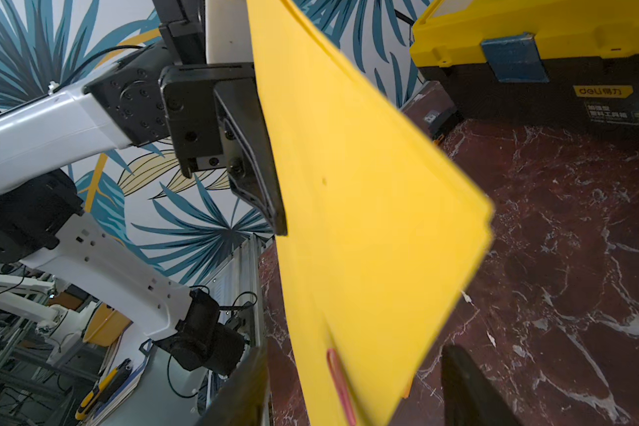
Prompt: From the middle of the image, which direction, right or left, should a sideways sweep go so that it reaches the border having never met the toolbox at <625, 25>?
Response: Left.

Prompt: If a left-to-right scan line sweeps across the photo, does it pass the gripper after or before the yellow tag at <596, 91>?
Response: Before.

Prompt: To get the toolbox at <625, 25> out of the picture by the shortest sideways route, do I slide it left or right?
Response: Right.

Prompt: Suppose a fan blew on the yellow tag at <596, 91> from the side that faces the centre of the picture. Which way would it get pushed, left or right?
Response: Right.

